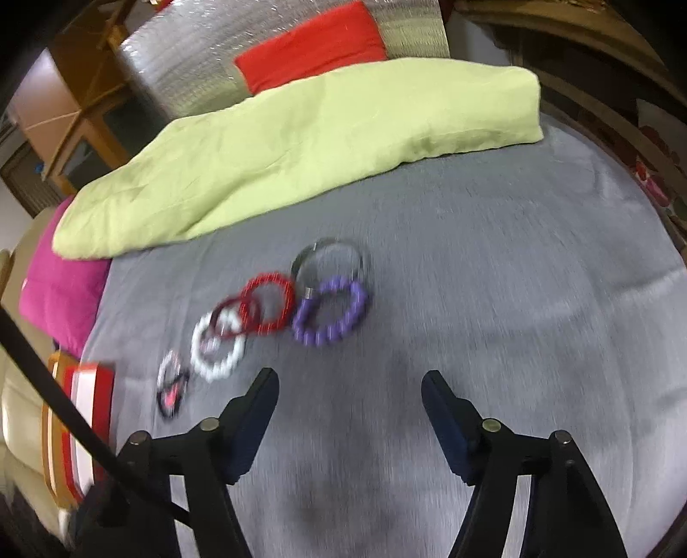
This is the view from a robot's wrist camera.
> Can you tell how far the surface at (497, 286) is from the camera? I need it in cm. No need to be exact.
17
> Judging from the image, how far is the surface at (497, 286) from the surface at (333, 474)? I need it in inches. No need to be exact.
7
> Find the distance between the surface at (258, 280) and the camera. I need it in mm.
238
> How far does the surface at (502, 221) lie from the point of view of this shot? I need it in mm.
200
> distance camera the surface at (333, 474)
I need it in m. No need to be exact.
0.14
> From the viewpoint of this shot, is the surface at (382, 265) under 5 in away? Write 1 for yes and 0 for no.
0
